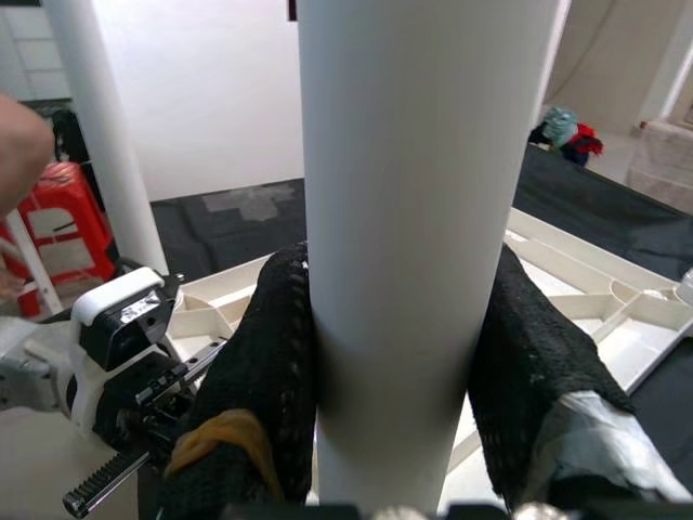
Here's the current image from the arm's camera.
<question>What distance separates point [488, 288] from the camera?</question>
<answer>approx. 67 millimetres</answer>
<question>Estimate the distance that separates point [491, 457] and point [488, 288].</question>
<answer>approx. 29 millimetres</answer>
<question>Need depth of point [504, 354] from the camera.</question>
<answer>approx. 67 millimetres</answer>
